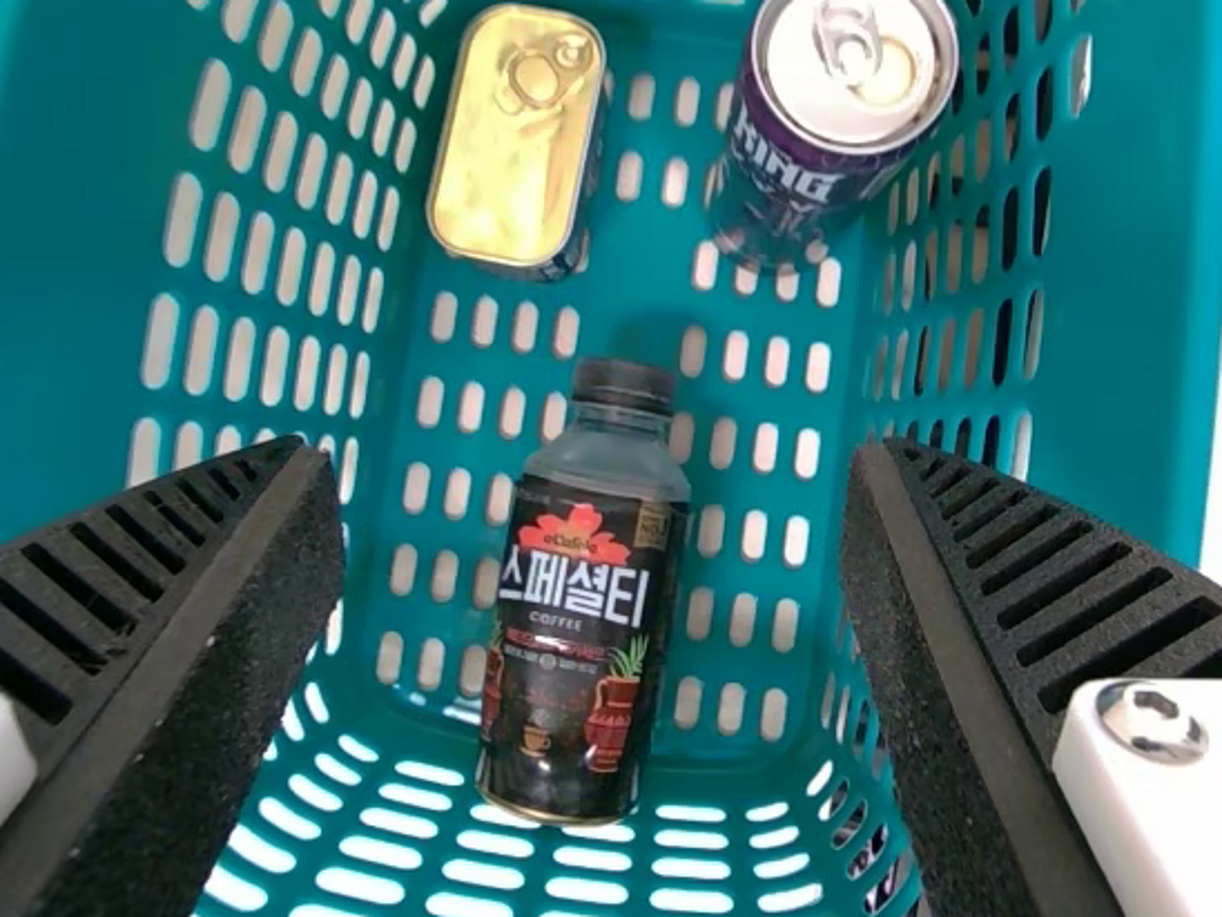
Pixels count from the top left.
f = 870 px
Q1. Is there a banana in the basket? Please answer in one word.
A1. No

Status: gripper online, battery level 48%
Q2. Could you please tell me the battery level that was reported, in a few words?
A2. 48% battery level

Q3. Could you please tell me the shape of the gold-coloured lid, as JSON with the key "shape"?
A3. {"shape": "rounded rectangle"}

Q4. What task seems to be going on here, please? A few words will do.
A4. Picking up groceries from a basket

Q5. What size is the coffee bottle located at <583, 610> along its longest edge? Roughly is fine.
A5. 16 centimeters.

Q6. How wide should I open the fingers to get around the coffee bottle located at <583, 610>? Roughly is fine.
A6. 6 centimeters.

